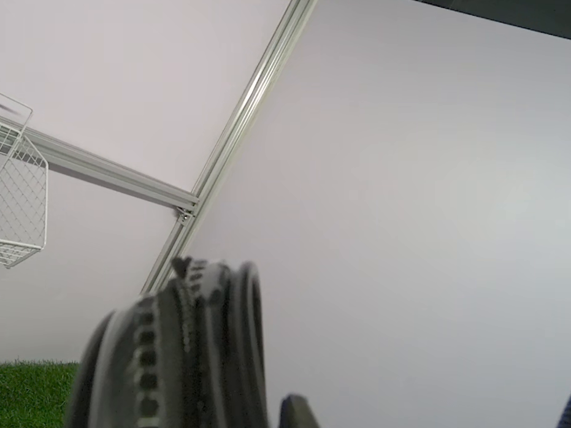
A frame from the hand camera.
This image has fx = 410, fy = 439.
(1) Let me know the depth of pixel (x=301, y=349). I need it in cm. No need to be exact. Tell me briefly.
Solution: The camera sees pixel (x=301, y=349) at a depth of 79 cm.
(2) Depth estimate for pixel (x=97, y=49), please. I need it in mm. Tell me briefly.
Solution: From the lens, pixel (x=97, y=49) is about 559 mm away.
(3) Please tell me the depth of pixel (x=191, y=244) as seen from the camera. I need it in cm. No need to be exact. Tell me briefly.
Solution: Along the camera's viewing axis, pixel (x=191, y=244) is 92 cm out.
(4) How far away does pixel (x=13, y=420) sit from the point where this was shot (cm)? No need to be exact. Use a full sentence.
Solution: Seen from the camera, pixel (x=13, y=420) lies at a depth of 53 cm.
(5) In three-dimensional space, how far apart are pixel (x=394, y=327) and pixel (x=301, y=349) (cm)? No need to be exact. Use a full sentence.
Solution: Measured point to point, pixel (x=394, y=327) and pixel (x=301, y=349) are 16 cm apart.
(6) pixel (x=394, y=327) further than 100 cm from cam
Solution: no
